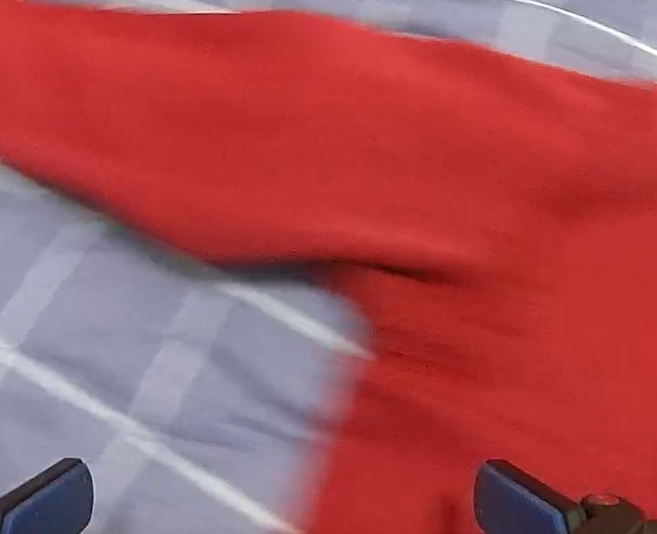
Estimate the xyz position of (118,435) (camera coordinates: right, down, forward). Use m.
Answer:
(-0.075, 0.060, 0.199)

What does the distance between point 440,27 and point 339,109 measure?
80 millimetres

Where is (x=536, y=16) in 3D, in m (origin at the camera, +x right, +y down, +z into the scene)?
(0.105, -0.126, 0.270)

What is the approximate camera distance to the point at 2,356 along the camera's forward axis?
0.696ft

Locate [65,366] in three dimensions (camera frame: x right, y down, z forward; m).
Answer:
(-0.100, 0.037, 0.211)

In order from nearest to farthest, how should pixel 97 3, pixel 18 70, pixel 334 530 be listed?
pixel 334 530
pixel 18 70
pixel 97 3

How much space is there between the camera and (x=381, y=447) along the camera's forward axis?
0.18m

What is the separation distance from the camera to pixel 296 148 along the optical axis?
0.23 m

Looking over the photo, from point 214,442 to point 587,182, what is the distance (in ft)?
0.56

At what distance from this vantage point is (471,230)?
21.3 cm

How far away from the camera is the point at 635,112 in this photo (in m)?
0.23

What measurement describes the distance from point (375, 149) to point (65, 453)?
0.16 meters

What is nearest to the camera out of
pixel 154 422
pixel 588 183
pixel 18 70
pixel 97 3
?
pixel 154 422

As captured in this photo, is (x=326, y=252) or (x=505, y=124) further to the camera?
(x=505, y=124)

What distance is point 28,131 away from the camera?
0.815 ft

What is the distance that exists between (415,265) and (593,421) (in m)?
0.08

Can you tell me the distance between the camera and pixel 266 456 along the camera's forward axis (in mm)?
194

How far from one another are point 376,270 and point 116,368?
0.334 feet

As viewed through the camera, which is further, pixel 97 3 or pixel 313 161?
pixel 97 3

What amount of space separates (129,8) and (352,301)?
0.21 m

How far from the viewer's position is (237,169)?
227 millimetres

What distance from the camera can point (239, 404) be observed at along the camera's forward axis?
20.3 centimetres
